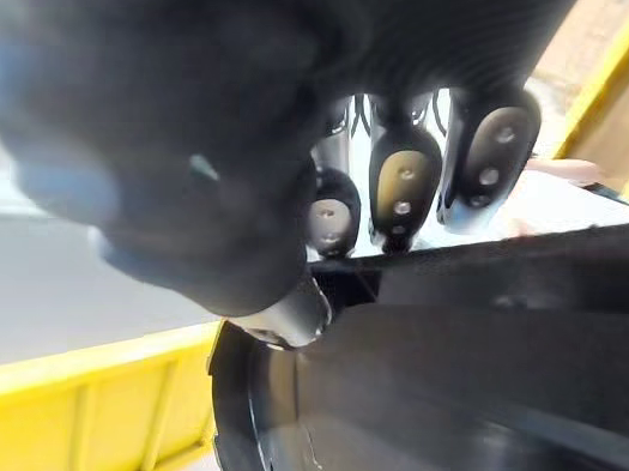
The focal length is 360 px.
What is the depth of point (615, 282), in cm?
7.4
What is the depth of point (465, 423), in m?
0.11
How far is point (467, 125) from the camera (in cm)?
7.8
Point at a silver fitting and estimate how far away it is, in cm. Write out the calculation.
Position in the image: (297, 319)
Edges: (258, 337), (325, 298)
Size in pixels = √((325 - 258)² + (337 - 298)²) = 78 px
Actual size ≈ 2.2 cm
Distance = focal length · actual size / size in pixels = 360 · 2.2 / 78 = 10.2 cm
